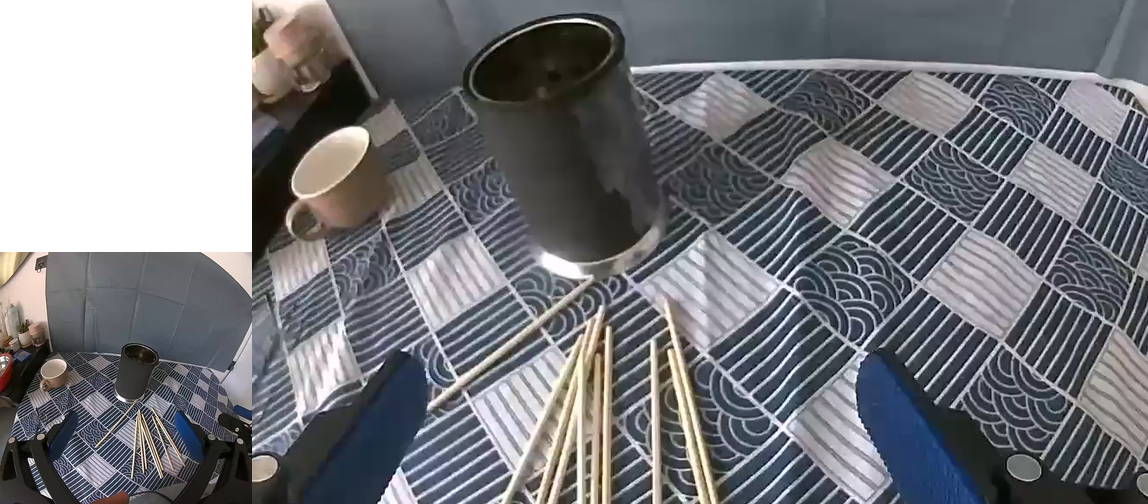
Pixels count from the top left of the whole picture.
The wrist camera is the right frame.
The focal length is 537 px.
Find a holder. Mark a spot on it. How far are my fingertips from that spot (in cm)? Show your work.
Where the fingertips would meet: at (639, 354), depth ≈ 12.9 cm
Holder: at (568, 158), depth ≈ 33.0 cm
Ahead = object depth - fingertip depth = 33.0 - 12.9 = 20.1 cm
Right of the fingertips ≈ -4.3 cm
Down from the fingertips ≈ -6.6 cm
Total distance = √(ahead² + right² + down²) = √(20.1² + (-4.3)² + (-6.6)²) = 21.6 cm
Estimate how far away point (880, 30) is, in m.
0.482
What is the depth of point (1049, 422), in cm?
25.1
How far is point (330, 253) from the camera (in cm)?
48.7
